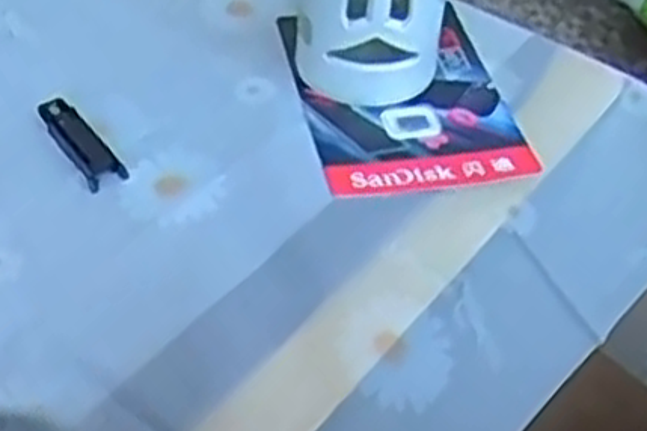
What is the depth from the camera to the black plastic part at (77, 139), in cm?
50.2
